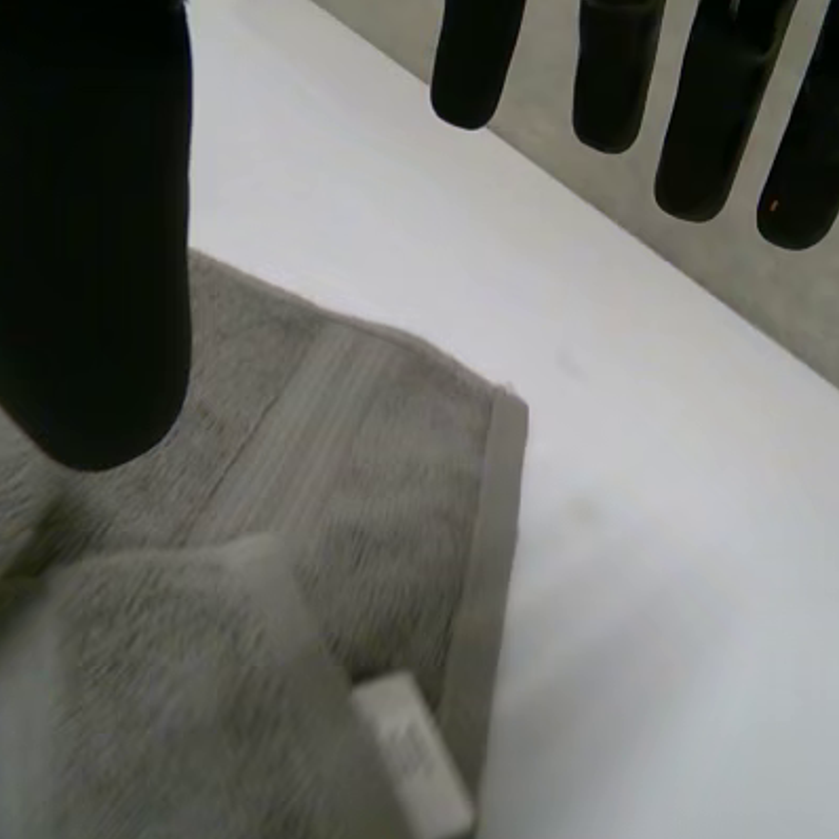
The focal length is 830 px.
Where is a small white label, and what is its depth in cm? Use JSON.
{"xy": [414, 753], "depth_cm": 22.1}
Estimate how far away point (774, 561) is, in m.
0.391
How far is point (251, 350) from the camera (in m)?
0.340
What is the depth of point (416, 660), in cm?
25.3
